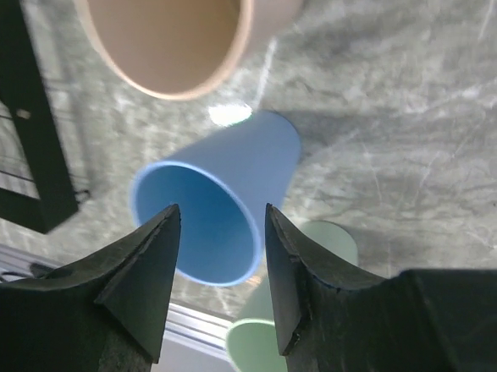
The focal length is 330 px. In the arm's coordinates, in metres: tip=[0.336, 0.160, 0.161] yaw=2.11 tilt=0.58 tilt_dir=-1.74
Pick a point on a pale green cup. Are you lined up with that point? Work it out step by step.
Pale green cup: at (251, 338)
Going straight down, the gripper lands at: (241, 190)
Offset right in the picture ≈ 0.001 m
Offset up in the picture ≈ -0.143 m
Picture right, in the arm's axes = (cos(yaw), sin(yaw)) = (cos(2.11), sin(2.11)) = (-0.513, 0.858)
Picture up, in the arm's axes = (-sin(yaw), cos(yaw)) = (-0.858, -0.513)
Move = offset right × picture right + offset up × picture up = 0.001 × (-0.513, 0.858) + (-0.143) × (-0.858, -0.513) = (0.122, 0.074) m
New position = tip + move = (0.336, 0.160) + (0.122, 0.074) = (0.458, 0.234) m
Distance to move = √(0.122² + 0.074²) = 0.143 m
Lined up (within 0.02 m)? 0.143 ≥ 0.02, so no
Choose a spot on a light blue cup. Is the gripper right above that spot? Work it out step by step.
Light blue cup: at (223, 178)
Going straight down, the gripper lands at: (241, 190)
Offset right in the picture ≈ -0.010 m
Offset up in the picture ≈ 0.005 m
Picture right, in the arm's axes = (cos(yaw), sin(yaw)) = (cos(2.11), sin(2.11)) = (-0.513, 0.858)
Picture up, in the arm's axes = (-sin(yaw), cos(yaw)) = (-0.858, -0.513)
Move = offset right × picture right + offset up × picture up = -0.010 × (-0.513, 0.858) + 0.005 × (-0.858, -0.513) = (0.001, -0.011) m
New position = tip + move = (0.336, 0.160) + (0.001, -0.011) = (0.337, 0.149) m
Distance to move = √(0.001² + (-0.011)²) = 0.011 m
Lined up (within 0.02 m)? 0.011 < 0.02, so yes
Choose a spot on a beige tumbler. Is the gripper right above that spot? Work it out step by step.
Beige tumbler: at (173, 32)
Going straight down, the gripper lands at: (241, 190)
Offset right in the picture ≈ -0.064 m
Offset up in the picture ≈ 0.066 m
Picture right, in the arm's axes = (cos(yaw), sin(yaw)) = (cos(2.11), sin(2.11)) = (-0.513, 0.858)
Picture up, in the arm's axes = (-sin(yaw), cos(yaw)) = (-0.858, -0.513)
Move = offset right × picture right + offset up × picture up = -0.064 × (-0.513, 0.858) + 0.066 × (-0.858, -0.513) = (-0.024, -0.089) m
New position = tip + move = (0.336, 0.160) + (-0.024, -0.089) = (0.312, 0.071) m
Distance to move = √((-0.024)² + (-0.089)²) = 0.092 m
Lined up (within 0.02 m)? 0.092 ≥ 0.02, so no
